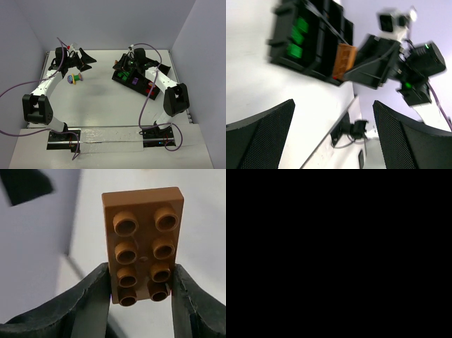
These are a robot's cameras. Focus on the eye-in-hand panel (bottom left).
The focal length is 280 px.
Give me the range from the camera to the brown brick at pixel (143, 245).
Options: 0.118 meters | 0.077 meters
0.118 meters
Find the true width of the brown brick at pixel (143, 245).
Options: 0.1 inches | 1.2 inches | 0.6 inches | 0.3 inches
1.2 inches
